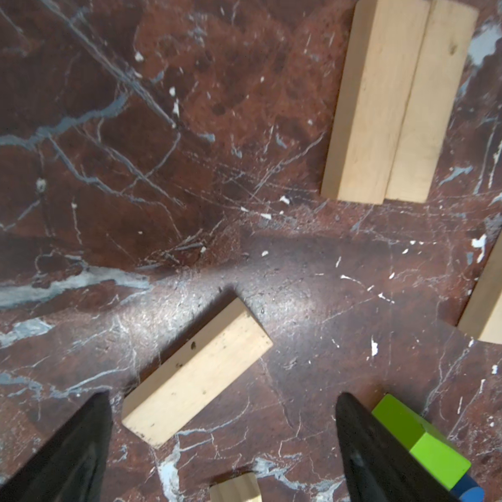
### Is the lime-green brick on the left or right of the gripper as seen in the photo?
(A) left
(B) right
(B)

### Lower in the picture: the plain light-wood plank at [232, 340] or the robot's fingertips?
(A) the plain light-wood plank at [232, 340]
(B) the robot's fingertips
(B)

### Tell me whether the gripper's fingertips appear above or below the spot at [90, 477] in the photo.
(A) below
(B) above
(B)

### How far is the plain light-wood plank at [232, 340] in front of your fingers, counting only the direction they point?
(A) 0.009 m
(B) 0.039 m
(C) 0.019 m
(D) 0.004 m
(B)

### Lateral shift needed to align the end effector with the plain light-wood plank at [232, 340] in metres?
right: 0.004 m

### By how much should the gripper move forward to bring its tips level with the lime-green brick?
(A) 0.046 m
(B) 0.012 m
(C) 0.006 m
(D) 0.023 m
(A)

